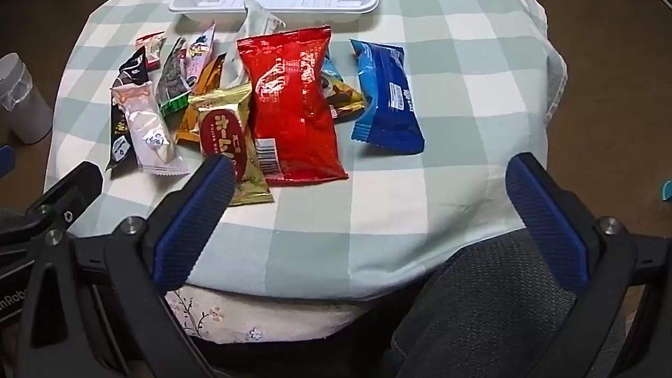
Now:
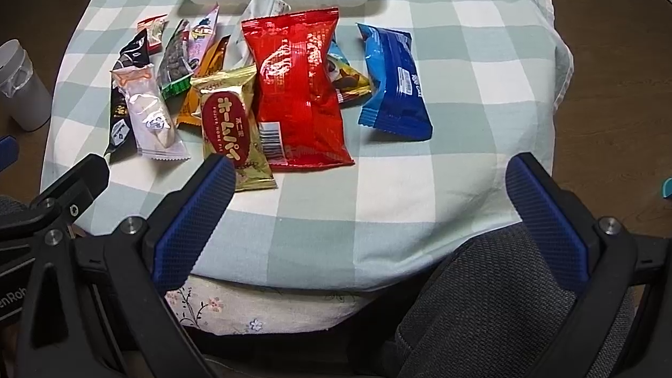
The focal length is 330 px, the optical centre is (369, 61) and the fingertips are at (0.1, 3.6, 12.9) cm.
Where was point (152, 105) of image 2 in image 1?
[152, 122]
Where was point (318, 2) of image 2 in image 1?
[312, 18]
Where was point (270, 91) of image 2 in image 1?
[265, 108]
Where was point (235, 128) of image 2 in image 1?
[232, 144]
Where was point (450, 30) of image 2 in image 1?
[442, 44]
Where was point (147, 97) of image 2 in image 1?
[146, 114]
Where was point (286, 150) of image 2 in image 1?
[282, 165]
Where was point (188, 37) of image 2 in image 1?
[186, 55]
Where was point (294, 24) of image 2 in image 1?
[288, 43]
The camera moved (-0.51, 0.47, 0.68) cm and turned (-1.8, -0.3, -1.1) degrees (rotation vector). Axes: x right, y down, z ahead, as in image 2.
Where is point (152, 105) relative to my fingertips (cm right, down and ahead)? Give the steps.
Same point in image 1: (152, 122)
Lens distortion: too large to triangulate
Depth by eye ≈ 22.6 cm
Right of the camera ≈ -17.8 cm
Down from the camera ≈ 3.6 cm
Offset = (right, down, depth) - fingertips = (-17.8, 3.6, 22.6) - (0.1, 3.6, 12.9) = (-17.9, 0.0, 9.7) cm
Would closing now pinch that exact spot? no
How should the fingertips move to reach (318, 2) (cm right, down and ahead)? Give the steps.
Same point in image 1: (312, 18)
Lens distortion: small
Without the rotation = (312, 18) rotated by (1.8, 0.3, 1.1) degrees = (314, 6)
Parallax in x = 314 - 318 = -4 px, too small to triangulate
Depth by eye ≈ 35.8 cm
Right of the camera ≈ -5.7 cm
Down from the camera ≈ -6.6 cm
Offset = (right, down, depth) - fingertips = (-5.7, -6.6, 35.8) - (0.1, 3.6, 12.9) = (-5.8, -10.2, 22.9) cm
Would closing now pinch that exact spot? no
